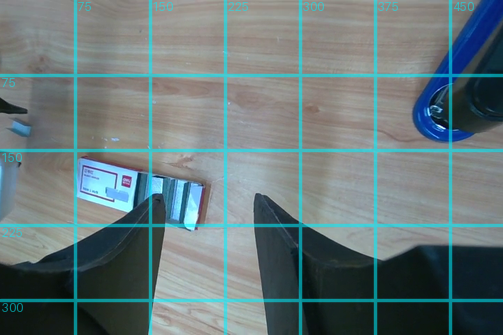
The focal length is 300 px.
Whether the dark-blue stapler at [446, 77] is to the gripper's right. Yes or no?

Yes

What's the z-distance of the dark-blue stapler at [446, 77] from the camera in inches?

7.1 inches

